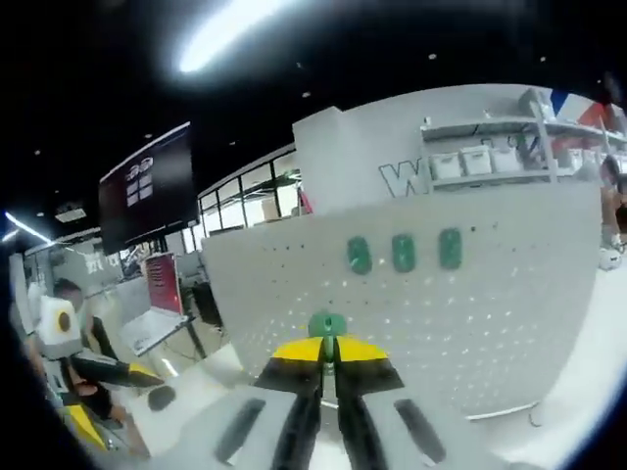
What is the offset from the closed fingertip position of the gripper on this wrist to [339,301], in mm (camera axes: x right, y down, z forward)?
(6, 23, 133)

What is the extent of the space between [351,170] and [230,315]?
8.004 ft

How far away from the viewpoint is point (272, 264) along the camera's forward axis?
304mm

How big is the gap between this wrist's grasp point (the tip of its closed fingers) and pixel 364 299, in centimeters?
12.2

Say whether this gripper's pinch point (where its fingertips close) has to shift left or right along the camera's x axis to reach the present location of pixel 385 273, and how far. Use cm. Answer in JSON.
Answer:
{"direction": "right", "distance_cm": 5.5}

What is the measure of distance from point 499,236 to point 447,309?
0.327 feet

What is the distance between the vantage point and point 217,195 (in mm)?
4909

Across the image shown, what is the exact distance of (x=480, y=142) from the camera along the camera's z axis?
1.80 meters

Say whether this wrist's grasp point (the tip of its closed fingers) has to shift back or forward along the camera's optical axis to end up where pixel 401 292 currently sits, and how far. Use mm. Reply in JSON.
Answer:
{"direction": "forward", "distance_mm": 92}

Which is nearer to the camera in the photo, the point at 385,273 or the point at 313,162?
the point at 385,273

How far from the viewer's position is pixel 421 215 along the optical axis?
0.19 metres

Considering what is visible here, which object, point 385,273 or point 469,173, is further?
point 469,173

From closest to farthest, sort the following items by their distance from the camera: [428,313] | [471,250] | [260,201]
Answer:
[471,250] → [428,313] → [260,201]

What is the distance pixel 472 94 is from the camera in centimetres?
162.4

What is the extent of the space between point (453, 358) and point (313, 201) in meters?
2.77

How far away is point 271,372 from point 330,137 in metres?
2.88

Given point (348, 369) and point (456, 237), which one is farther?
point (456, 237)

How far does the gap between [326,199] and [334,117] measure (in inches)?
45.53

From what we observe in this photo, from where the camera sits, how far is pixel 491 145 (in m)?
1.75

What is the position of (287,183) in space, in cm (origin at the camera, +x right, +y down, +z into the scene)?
(-74.6, -110.0, 386.8)

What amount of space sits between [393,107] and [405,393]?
2.96 meters

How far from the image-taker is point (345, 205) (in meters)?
2.67

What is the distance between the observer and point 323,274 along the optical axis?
26.4 centimetres

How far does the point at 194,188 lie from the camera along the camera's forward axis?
1.696 ft

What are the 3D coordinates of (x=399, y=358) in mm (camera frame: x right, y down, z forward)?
(99, 160, 235)

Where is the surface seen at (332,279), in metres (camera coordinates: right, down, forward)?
(0.008, 0.049, 0.259)

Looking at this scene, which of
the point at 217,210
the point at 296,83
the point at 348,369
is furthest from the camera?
the point at 217,210
